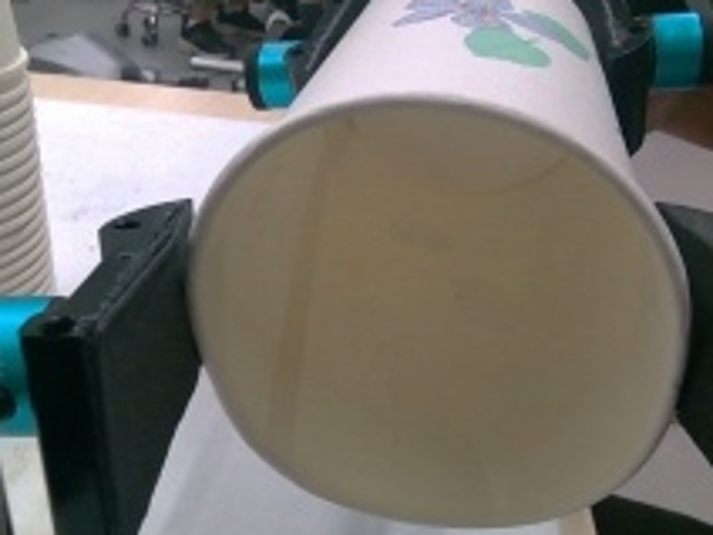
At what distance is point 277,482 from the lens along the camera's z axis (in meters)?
0.226

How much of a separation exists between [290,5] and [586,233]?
0.128 m

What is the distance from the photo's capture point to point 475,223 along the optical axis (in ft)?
0.282

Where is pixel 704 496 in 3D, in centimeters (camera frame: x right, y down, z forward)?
(48.1, 31.5, 101.3)

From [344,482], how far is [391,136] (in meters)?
0.049

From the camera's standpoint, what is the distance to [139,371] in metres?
0.082

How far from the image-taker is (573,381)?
91mm

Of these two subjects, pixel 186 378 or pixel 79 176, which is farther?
pixel 79 176

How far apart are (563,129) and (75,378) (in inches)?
2.21

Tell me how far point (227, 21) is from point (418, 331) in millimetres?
3253

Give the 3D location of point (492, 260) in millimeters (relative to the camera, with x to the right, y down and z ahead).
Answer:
(16, -1, 87)

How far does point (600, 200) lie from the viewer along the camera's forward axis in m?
0.081

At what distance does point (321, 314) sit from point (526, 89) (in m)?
0.037

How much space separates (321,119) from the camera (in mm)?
81

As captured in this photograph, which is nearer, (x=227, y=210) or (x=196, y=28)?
(x=227, y=210)

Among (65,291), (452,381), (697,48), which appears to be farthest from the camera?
(65,291)

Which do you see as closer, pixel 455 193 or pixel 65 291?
pixel 455 193

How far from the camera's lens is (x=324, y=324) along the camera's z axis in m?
0.093

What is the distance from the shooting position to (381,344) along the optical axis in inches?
3.63

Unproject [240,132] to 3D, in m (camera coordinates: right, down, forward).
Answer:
(-0.078, -0.090, 0.487)

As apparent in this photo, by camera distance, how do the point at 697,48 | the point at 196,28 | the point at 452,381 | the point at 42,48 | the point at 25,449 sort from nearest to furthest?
the point at 452,381 < the point at 697,48 < the point at 25,449 < the point at 42,48 < the point at 196,28

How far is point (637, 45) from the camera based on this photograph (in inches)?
5.41

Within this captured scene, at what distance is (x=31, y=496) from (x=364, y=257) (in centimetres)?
17.1
